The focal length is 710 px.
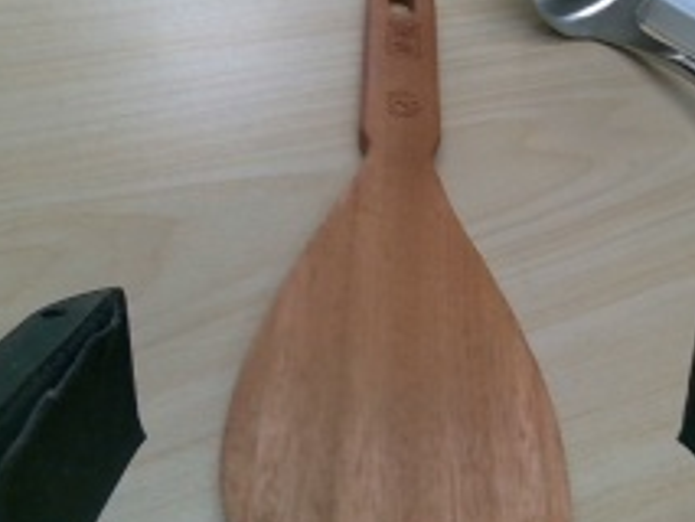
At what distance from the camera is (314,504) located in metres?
0.14

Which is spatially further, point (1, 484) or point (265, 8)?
point (265, 8)

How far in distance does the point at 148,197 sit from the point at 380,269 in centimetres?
6.6

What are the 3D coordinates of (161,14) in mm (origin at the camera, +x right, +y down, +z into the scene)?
(-62, -83, 238)

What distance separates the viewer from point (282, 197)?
0.20 m

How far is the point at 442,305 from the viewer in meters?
0.18

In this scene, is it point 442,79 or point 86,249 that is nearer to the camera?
point 86,249

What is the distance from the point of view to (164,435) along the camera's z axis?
152 millimetres

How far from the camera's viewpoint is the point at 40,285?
169 mm

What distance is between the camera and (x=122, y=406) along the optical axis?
93mm

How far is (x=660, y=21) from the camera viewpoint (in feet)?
0.90

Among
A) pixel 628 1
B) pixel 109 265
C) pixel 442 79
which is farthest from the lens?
pixel 628 1

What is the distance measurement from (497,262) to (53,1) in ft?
0.55

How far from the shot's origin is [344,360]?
0.531 feet

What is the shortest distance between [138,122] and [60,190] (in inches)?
1.30

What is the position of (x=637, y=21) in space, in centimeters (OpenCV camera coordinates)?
(10.9, -9.0, 26.7)

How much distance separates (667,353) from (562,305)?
29 millimetres

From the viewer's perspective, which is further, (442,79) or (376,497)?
(442,79)

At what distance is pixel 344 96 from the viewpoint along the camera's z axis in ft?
0.74

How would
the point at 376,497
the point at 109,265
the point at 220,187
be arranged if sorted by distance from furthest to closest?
1. the point at 220,187
2. the point at 109,265
3. the point at 376,497

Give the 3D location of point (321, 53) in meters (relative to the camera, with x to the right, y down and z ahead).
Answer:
(-0.009, -0.069, 0.237)

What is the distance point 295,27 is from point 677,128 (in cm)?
13.5

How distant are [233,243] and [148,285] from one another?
2.5 cm
